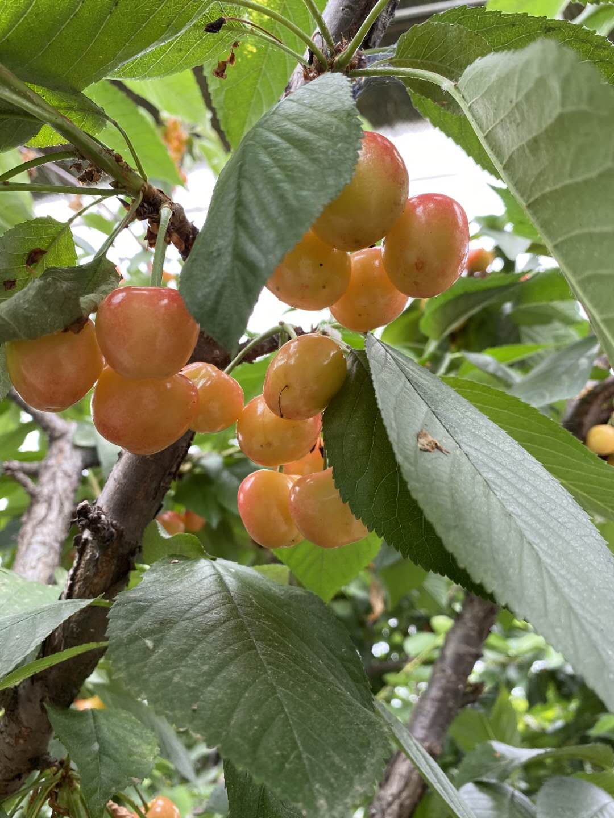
The length of the cherry @ (366, 198) is what, in inches? -> 1.0 in
Which is the closer of the two, the green stem @ (160, 247) or the green leaf @ (270, 201)? -> the green leaf
Give me the depth of the cherry @ (366, 198). In inches, please. -> 9.1 in
How far should the jaws open to grab the green stem @ (160, 247), in inches? -> 0.1 in
What's the length of the vector from the green leaf @ (270, 201) to the cherry @ (366, 198), in inches? -> 1.1 in
